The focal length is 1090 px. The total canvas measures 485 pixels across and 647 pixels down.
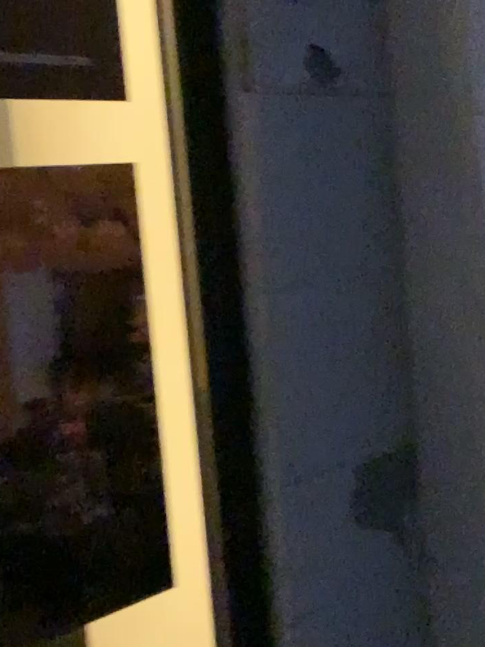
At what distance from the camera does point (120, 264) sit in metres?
1.49

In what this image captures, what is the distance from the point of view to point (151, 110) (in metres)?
1.53

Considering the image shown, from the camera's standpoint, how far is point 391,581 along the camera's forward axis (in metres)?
1.85

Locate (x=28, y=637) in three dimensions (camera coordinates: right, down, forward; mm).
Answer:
(-272, 399, 1406)

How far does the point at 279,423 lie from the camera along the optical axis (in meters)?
1.65

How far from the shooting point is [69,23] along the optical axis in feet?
4.57

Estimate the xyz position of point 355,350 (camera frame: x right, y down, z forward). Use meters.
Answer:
(0.18, 0.04, 1.74)

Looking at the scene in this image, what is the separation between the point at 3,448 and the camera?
1.36 metres

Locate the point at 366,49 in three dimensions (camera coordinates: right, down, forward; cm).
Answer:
(20, -44, 173)

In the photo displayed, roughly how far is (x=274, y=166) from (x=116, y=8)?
0.32 m

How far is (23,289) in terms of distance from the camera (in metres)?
1.37

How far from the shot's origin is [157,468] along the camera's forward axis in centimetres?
170

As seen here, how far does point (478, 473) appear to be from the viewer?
175 cm
